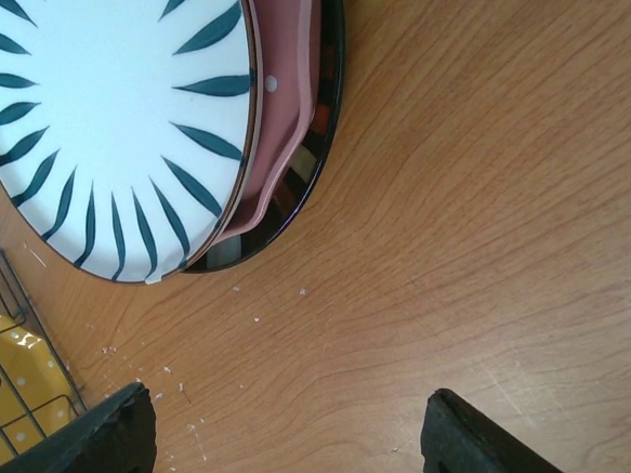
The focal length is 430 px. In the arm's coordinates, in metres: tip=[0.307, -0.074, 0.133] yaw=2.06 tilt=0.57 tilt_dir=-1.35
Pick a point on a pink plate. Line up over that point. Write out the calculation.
Pink plate: pixel (283, 97)
Where the gripper would land: (433, 249)
Gap right in the picture ≈ -0.052 m
Gap up in the picture ≈ 0.067 m
Picture right, in the arm's axes = (cos(yaw), sin(yaw)) = (cos(2.06), sin(2.06)) = (-0.470, 0.883)
Picture up, in the arm's axes = (-sin(yaw), cos(yaw)) = (-0.883, -0.470)
Move = gap right × picture right + gap up × picture up = -0.052 × (-0.470, 0.883) + 0.067 × (-0.883, -0.470) = (-0.035, -0.077) m
Target = tip + move = (0.307, -0.074) + (-0.035, -0.077) = (0.272, -0.151) m
Length of the move = √((-0.035)² + (-0.077)²) = 0.085 m
Lined up before the move (within 0.02 m)? 0.085 ≥ 0.02, so no
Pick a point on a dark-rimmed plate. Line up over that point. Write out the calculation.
Dark-rimmed plate: pixel (319, 141)
Where the gripper would land: (433, 249)
Gap right in the picture ≈ -0.043 m
Gap up in the picture ≈ 0.050 m
Picture right, in the arm's axes = (cos(yaw), sin(yaw)) = (cos(2.06), sin(2.06)) = (-0.470, 0.883)
Picture up, in the arm's axes = (-sin(yaw), cos(yaw)) = (-0.883, -0.470)
Move = gap right × picture right + gap up × picture up = -0.043 × (-0.470, 0.883) + 0.050 × (-0.883, -0.470) = (-0.024, -0.061) m
Target = tip + move = (0.307, -0.074) + (-0.024, -0.061) = (0.283, -0.135) m
Length of the move = √((-0.024)² + (-0.061)²) = 0.066 m
Lined up before the move (within 0.02 m)? 0.066 ≥ 0.02, so no
